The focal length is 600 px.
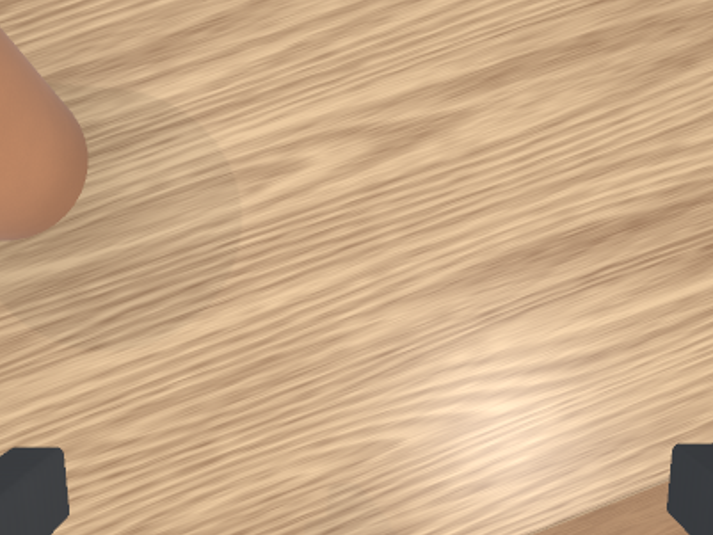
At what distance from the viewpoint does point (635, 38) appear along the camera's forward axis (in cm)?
22.6

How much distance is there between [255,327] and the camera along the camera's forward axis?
0.21 metres

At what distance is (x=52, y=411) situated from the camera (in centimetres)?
21.0

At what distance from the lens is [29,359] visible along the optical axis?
211 mm

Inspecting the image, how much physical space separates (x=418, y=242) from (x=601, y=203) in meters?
0.07

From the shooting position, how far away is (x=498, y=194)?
0.22 m

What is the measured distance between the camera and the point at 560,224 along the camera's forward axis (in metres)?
0.22

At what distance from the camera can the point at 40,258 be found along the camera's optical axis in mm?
214

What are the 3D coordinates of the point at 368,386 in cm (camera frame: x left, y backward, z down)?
(-0.5, -21.3, 4.3)

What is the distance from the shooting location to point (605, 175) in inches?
8.70

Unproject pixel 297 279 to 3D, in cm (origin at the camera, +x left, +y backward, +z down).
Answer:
(2.1, -21.5, 0.5)

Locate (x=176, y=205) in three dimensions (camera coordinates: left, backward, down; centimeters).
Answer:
(6.3, -21.7, -2.2)

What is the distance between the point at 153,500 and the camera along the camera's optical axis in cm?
20.8
